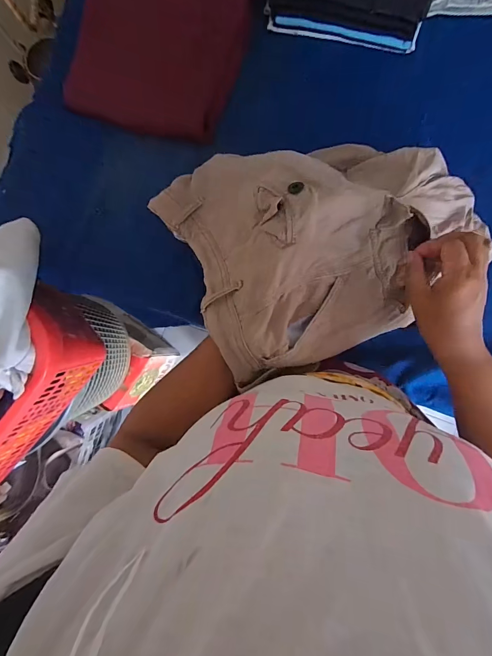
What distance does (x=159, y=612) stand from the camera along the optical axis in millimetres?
140

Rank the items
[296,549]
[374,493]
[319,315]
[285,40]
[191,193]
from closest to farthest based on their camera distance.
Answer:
[296,549] → [374,493] → [319,315] → [191,193] → [285,40]

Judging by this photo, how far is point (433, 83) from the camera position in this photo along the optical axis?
474mm

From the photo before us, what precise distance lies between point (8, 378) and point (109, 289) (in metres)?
0.209

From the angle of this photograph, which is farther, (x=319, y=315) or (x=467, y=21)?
(x=467, y=21)

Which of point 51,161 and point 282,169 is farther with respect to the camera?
point 51,161

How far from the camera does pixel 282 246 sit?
12.92 inches

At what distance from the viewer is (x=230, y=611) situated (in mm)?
135

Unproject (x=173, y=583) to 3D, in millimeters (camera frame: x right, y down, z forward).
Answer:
(-31, 112, 148)

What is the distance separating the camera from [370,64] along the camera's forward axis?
0.500 m

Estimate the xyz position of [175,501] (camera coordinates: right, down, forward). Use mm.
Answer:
(-38, 95, 183)

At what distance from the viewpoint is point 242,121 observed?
556mm

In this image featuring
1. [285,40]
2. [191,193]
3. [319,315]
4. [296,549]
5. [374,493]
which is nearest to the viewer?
[296,549]

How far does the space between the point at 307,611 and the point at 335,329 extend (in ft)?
0.847

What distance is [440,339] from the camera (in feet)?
0.992

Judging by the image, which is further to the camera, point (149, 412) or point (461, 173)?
point (461, 173)

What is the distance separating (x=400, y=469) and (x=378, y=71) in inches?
23.80

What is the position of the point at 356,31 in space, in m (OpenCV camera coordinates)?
(0.172, -0.459, 0.475)

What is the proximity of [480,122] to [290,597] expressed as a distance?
0.620 metres

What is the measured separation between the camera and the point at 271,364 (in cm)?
33.1

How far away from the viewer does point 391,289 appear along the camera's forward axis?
14.77 inches

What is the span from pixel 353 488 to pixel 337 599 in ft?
0.172

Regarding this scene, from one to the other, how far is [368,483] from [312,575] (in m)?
0.057
